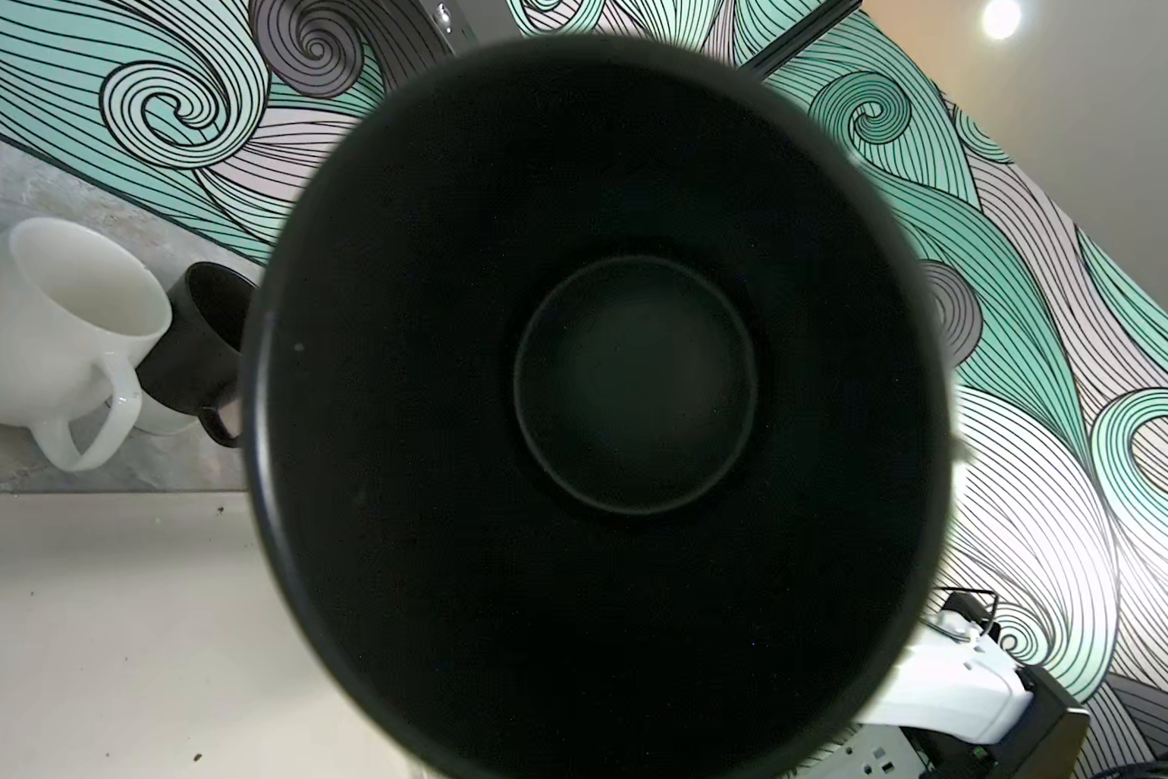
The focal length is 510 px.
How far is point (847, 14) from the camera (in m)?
0.858
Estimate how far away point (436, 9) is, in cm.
39.1
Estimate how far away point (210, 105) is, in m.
0.511
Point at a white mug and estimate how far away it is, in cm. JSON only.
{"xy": [42, 347], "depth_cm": 27.4}
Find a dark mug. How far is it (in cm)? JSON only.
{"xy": [188, 369], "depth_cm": 35.1}
